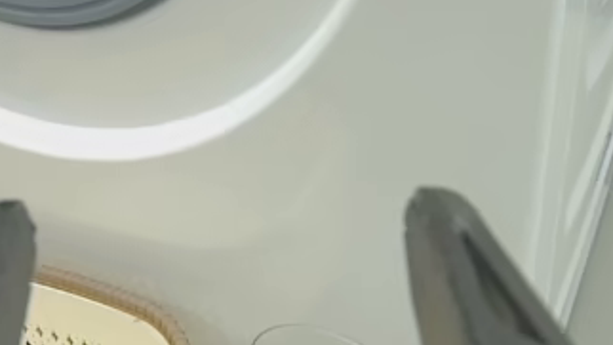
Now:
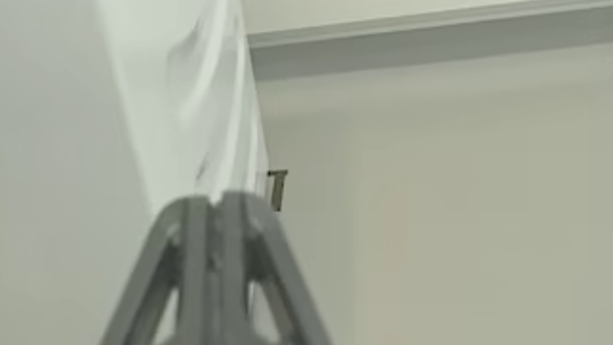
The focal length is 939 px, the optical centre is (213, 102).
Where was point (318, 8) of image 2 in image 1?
out of view
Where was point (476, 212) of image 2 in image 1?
out of view
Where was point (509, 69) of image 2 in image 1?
out of view
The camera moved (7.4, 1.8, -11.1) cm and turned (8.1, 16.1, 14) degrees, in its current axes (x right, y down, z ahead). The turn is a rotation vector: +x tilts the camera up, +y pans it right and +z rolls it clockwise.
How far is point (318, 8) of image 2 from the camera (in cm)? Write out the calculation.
Same point in image 1: out of view, so can't triangulate
Depth ≈ 114.4 cm
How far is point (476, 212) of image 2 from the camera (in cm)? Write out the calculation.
Same point in image 1: out of view, so can't triangulate
Depth ≈ 90.1 cm
